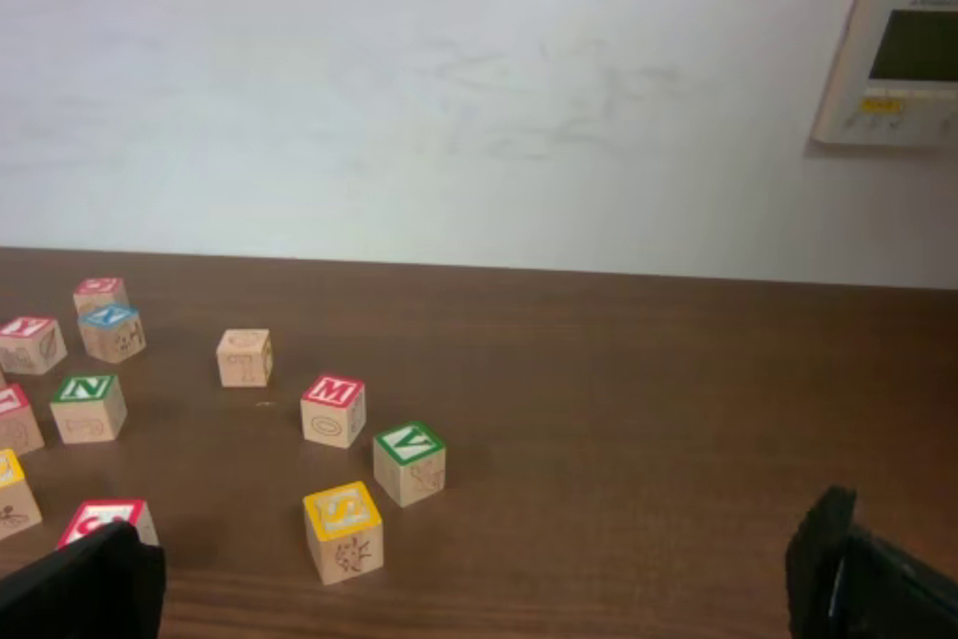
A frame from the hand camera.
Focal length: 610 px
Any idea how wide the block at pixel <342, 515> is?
My estimate is 3.4 cm.

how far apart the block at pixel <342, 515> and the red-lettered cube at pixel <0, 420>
About 21.6 cm.

